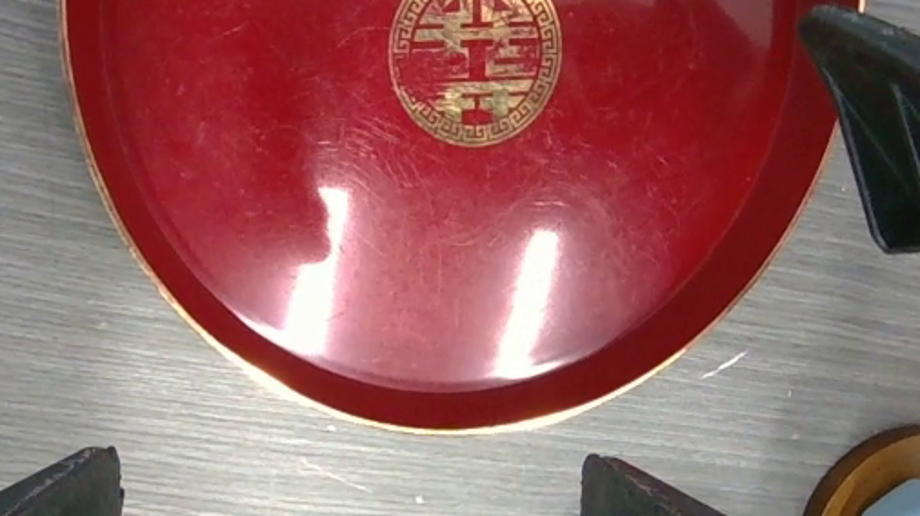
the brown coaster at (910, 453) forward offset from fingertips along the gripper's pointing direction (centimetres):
14
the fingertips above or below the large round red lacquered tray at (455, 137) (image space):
below
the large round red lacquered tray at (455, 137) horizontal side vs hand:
right
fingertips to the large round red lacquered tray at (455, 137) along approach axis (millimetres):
190
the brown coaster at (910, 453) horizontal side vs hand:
right
